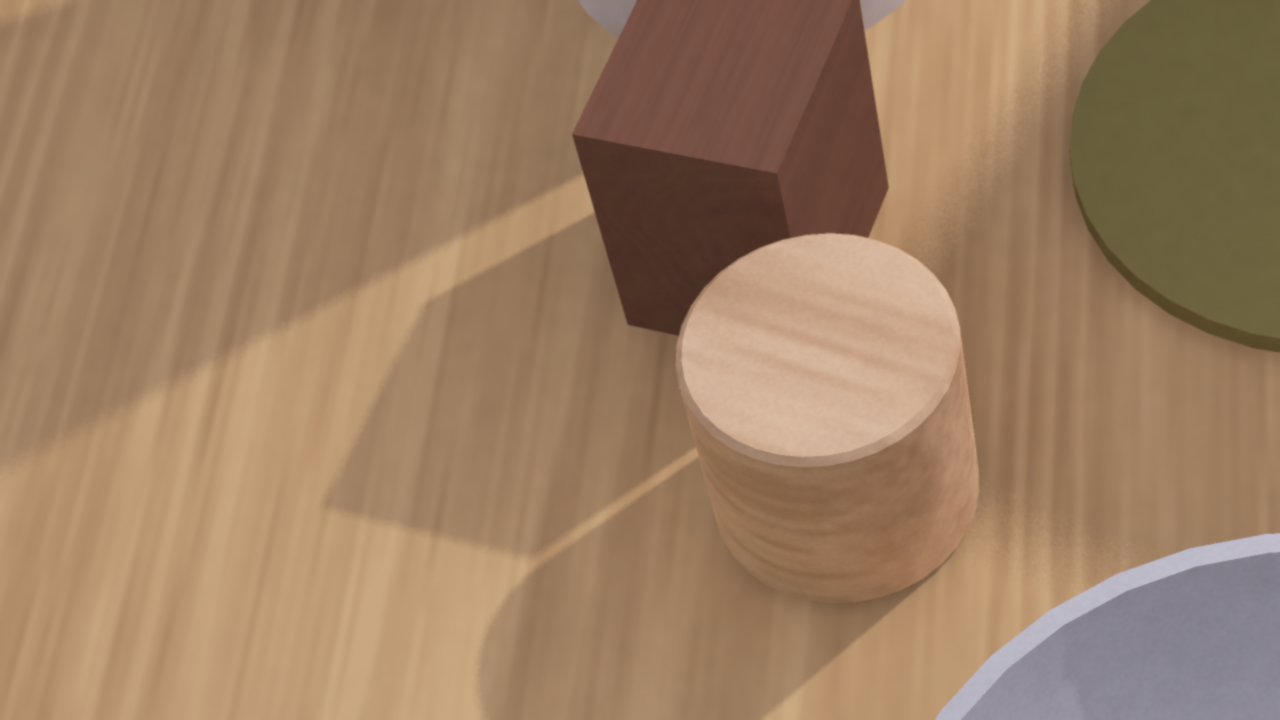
Question: please estimate depth for point x=1003, y=74
Answer: Roughly 49.9 cm.

Question: checking depth order, point x=217, y=71 or the block seen at x=727, y=141 nearer the camera?
Answer: The block seen at x=727, y=141, I think.

Question: What distance separates the cylinder seen at x=831, y=416 from the camera?
Answer: The depth is 41.3 cm.

Question: Please tell me the depth of point x=1256, y=62 as seen from the camera.
Answer: Around 48.6 cm.

